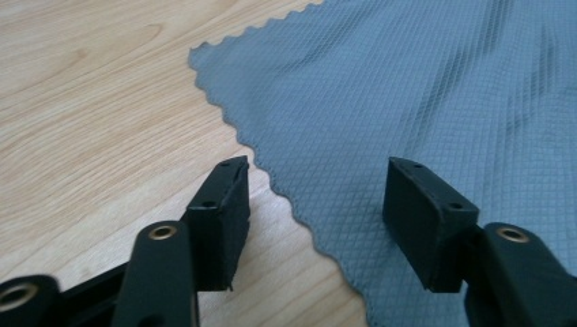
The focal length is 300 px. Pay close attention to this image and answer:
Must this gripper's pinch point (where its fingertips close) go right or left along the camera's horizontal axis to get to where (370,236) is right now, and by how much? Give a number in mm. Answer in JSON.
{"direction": "right", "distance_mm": 19}

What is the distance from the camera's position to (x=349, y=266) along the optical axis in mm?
99

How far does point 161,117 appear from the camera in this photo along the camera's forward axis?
13.2cm

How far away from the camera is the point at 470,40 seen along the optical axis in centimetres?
16.1

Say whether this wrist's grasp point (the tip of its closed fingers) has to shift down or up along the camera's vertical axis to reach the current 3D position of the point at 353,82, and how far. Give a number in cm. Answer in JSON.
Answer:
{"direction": "up", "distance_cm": 4.7}

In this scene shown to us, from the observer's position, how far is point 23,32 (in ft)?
0.53

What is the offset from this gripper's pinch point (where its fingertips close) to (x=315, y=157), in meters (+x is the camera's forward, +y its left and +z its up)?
(0.008, -0.001, 0.010)

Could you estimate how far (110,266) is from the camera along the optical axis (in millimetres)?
99

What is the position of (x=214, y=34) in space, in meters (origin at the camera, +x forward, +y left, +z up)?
(0.162, 0.041, 0.071)

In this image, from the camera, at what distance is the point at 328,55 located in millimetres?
154

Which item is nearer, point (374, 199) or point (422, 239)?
point (422, 239)

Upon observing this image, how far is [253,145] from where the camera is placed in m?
0.12

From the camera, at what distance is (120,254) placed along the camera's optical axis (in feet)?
0.33

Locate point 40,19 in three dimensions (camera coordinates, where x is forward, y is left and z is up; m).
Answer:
(0.168, 0.142, 0.082)

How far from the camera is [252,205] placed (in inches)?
4.36

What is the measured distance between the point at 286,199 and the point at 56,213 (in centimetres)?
8.5

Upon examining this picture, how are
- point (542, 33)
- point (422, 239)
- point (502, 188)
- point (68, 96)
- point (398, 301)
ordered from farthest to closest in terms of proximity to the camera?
point (542, 33) → point (68, 96) → point (502, 188) → point (398, 301) → point (422, 239)

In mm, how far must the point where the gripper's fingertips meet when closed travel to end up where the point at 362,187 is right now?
19

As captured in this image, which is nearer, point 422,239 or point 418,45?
point 422,239

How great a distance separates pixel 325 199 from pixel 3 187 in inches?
4.90

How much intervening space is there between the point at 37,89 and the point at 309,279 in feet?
0.50

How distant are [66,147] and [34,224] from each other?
3.3 centimetres

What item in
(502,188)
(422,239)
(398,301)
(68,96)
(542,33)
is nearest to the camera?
(422,239)

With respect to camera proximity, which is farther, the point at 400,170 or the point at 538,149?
the point at 538,149

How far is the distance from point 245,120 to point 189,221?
0.07 m

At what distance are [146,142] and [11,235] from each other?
55 millimetres

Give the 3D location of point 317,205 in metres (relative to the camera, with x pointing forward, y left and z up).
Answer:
(0.111, -0.011, -0.015)
